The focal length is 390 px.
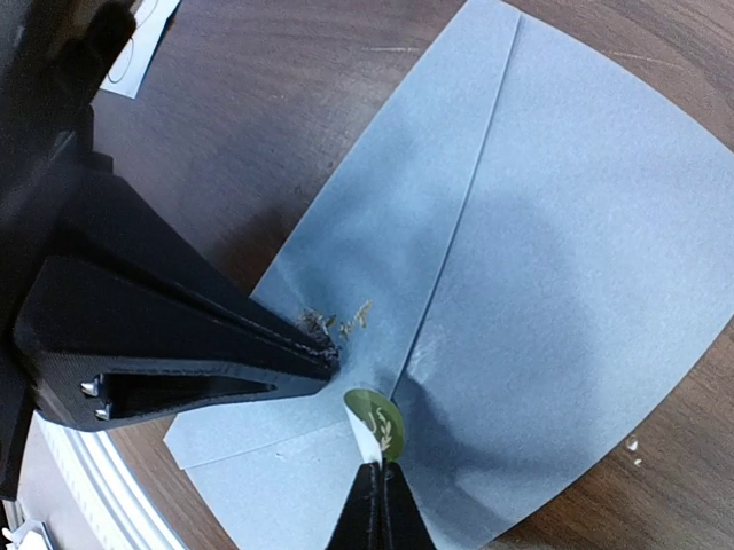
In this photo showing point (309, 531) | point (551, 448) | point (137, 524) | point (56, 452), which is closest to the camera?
point (551, 448)

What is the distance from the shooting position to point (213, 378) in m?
0.101

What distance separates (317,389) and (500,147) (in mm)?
83

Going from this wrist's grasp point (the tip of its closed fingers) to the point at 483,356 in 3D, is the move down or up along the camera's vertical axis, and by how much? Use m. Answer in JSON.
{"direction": "up", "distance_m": 0.033}

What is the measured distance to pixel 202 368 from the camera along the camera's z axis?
0.078 metres

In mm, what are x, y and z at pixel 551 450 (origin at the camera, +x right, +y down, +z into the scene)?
(45, 45, 84)

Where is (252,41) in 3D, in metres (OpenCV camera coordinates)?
(-0.050, -0.096, 0.138)

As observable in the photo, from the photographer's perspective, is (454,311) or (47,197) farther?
(454,311)

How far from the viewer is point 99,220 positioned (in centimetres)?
6.8

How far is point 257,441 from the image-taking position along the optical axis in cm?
12.5

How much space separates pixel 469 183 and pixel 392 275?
32mm

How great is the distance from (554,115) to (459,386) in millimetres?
74

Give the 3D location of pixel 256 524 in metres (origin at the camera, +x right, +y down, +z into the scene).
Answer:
(-0.046, 0.099, 0.126)

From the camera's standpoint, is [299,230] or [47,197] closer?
[47,197]

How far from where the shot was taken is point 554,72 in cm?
8.7

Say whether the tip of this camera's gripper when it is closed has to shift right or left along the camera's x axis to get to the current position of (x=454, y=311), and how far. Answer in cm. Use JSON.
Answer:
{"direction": "right", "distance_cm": 1.9}

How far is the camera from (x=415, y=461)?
0.099 m

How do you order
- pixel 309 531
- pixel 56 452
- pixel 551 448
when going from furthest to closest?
pixel 56 452 > pixel 309 531 > pixel 551 448

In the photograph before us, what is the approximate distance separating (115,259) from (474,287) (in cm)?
8.3

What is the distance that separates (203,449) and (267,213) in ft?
0.327

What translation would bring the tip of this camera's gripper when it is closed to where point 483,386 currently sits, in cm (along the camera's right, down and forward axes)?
(2.6, -2.6, 0.0)

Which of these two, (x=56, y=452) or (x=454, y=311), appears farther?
(x=56, y=452)

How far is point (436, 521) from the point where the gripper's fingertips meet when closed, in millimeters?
25

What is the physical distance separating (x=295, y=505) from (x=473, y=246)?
10.4 cm

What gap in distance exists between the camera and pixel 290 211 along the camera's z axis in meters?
0.124

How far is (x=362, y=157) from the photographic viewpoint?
4.36 inches

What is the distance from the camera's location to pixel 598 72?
0.266 ft
